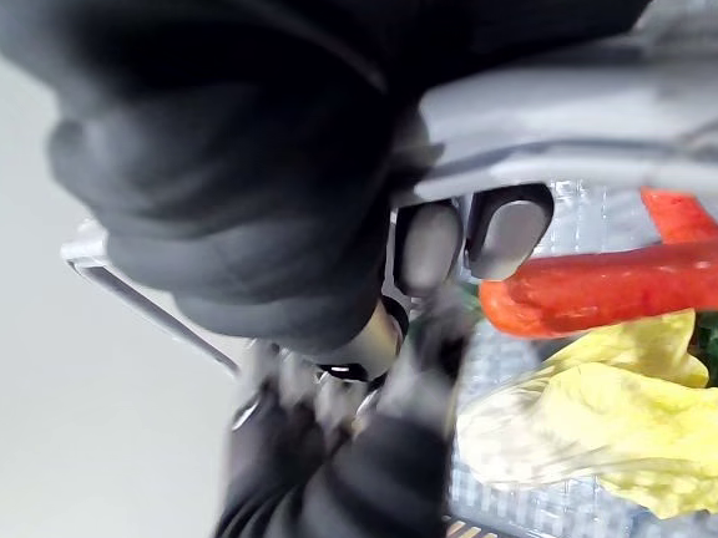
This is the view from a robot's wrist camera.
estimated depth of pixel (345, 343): 90 mm
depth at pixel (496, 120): 64 mm
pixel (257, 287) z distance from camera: 66 mm
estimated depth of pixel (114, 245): 65 mm
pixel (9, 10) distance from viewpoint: 37 mm
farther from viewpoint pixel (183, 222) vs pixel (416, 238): pixel (416, 238)
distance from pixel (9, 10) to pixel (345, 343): 76 mm
